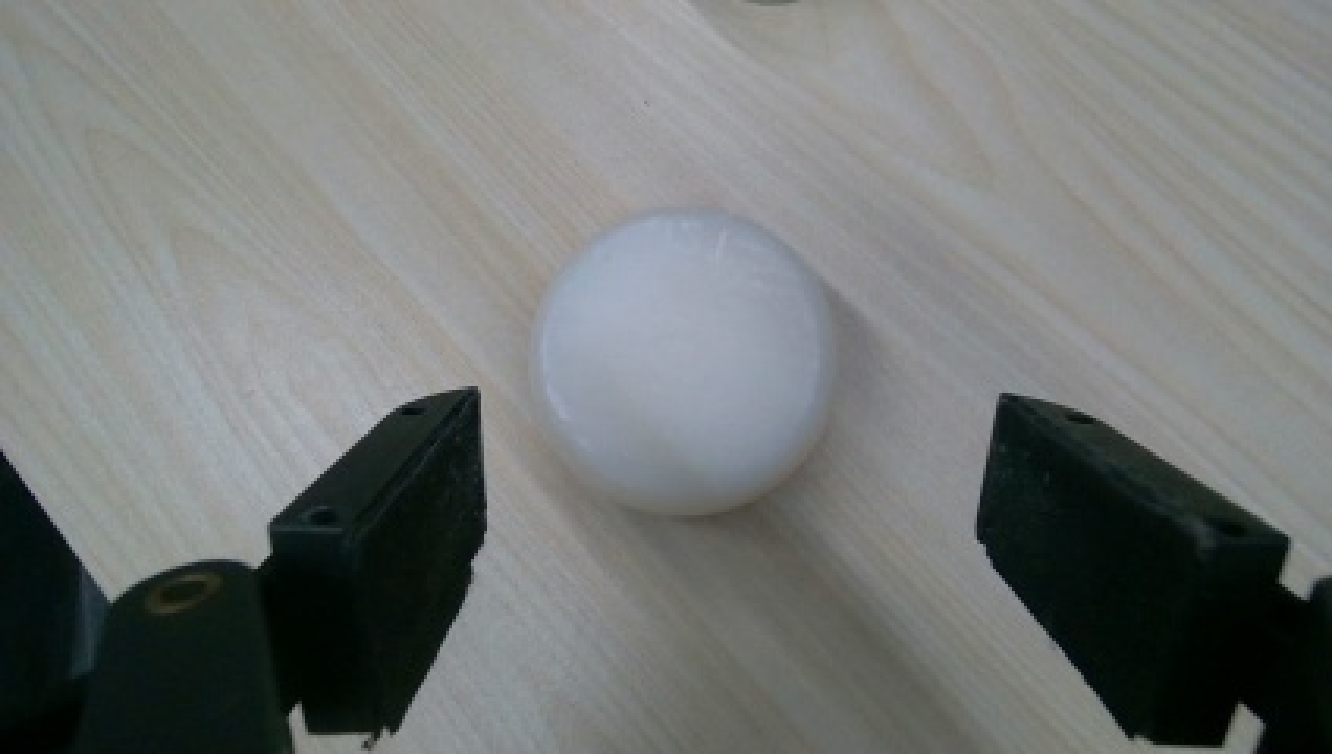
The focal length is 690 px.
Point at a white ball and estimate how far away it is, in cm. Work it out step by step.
Location: (683, 344)
Endpoints: (532, 362), (834, 362)
Span in the image = 834 - 532 = 302 px
Actual span ≈ 6.2 cm
Distance from the camera = focal length · actual span / span in the image = 690 · 6.2 / 302 = 14.2 cm
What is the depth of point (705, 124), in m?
0.186
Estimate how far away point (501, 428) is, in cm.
17.4
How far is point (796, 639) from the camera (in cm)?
16.0
